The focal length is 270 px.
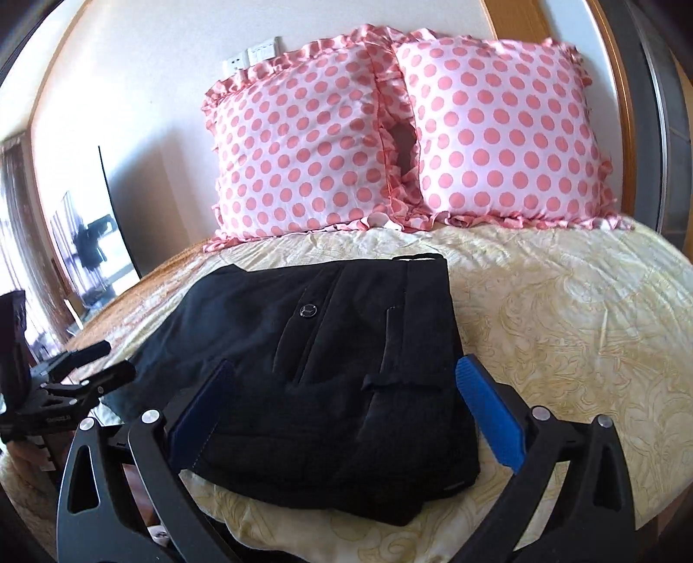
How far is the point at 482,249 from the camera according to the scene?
0.33m

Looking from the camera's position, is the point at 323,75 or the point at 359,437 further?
the point at 323,75

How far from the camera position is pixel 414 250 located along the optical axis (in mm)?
373

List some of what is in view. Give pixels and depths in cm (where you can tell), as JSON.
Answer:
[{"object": "dark screen", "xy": [86, 234]}, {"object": "pocket button", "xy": [307, 309], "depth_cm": 21.8}]

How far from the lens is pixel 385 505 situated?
0.10 meters

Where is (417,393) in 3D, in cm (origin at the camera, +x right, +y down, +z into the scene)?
(4.1, 6.4, 14.0)

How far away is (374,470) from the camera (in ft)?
0.36

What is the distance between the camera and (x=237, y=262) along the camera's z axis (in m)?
0.47

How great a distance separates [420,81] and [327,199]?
0.30 metres

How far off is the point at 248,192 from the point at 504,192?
0.51 m

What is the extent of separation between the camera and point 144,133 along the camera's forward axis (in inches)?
25.81

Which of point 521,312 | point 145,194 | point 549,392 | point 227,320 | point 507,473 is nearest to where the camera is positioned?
point 507,473

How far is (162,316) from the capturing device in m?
0.35

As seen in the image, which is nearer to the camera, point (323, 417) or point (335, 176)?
point (323, 417)

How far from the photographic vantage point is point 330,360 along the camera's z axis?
0.17 m

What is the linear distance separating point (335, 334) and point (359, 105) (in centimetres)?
45.0

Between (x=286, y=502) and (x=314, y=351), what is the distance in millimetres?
106

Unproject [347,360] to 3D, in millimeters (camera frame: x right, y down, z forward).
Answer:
(1, 53, 172)
